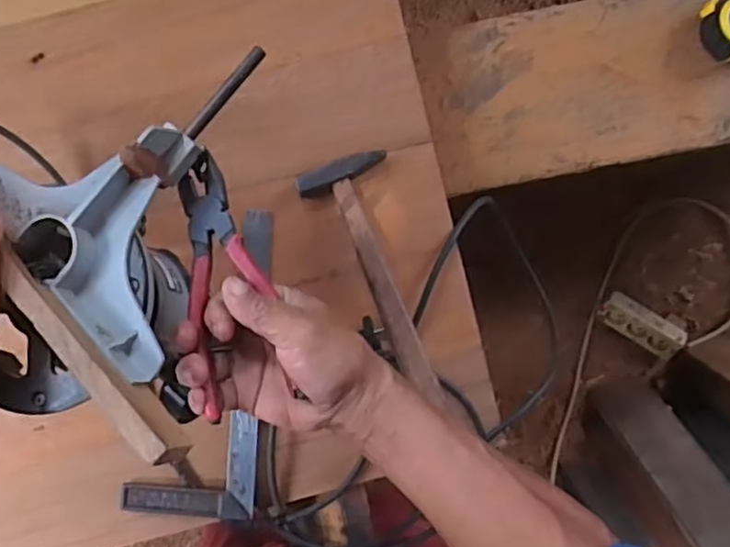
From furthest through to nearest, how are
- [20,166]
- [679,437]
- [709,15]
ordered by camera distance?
[679,437], [709,15], [20,166]

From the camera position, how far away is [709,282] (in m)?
1.35

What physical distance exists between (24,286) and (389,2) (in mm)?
431

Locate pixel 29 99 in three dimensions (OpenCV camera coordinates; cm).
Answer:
(-32.9, -17.0, 62.9)

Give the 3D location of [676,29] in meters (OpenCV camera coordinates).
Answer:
(0.321, -0.253, 0.715)

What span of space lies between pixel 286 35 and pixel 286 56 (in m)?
0.02

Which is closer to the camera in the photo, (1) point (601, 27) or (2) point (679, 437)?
(1) point (601, 27)

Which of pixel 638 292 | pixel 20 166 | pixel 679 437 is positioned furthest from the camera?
pixel 638 292

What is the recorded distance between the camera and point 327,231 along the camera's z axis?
654 millimetres

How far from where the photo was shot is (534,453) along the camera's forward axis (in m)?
1.32

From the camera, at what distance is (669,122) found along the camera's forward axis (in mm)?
720

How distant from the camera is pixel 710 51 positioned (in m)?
0.70

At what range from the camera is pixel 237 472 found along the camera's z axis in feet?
2.10

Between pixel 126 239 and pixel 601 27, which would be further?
pixel 601 27

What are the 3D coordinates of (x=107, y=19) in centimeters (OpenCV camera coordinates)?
(-24.6, -24.1, 61.8)

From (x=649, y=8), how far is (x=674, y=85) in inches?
3.33

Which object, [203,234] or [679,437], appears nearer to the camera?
[203,234]

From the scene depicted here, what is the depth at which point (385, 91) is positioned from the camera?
655 mm

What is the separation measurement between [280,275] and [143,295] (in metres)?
0.24

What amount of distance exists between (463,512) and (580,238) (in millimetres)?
989

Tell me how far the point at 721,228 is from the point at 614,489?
555 mm

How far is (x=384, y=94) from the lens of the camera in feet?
2.15

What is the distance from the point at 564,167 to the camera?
71.7 cm
